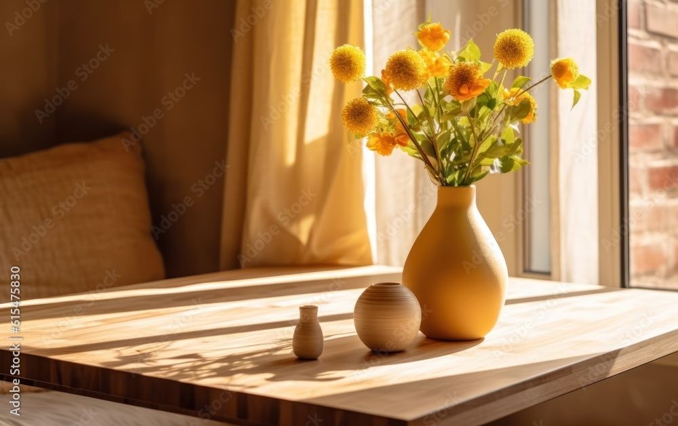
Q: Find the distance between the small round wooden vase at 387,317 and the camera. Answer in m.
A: It's about 1.596 m away.
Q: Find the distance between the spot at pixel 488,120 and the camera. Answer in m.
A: It's about 1.705 m away.
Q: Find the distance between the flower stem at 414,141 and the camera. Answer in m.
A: It's about 1.697 m away.
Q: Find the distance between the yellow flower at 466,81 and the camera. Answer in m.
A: It's about 1.613 m away.
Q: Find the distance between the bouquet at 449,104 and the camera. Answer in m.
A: It's about 1.689 m away.
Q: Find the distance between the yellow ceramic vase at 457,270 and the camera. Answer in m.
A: It's about 1.671 m away.
